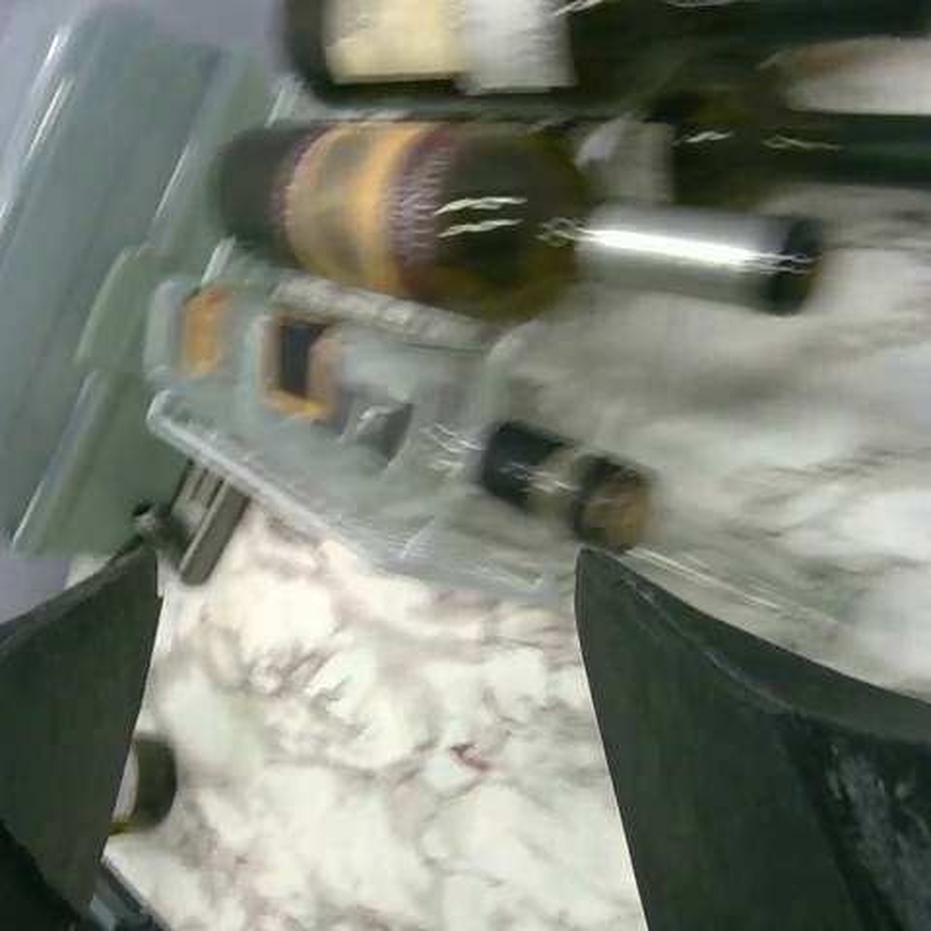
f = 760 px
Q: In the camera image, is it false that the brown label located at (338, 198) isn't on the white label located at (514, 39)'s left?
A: yes
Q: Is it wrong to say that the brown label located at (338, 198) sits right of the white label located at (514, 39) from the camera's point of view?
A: yes
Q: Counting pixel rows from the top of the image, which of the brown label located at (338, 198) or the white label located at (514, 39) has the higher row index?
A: the brown label
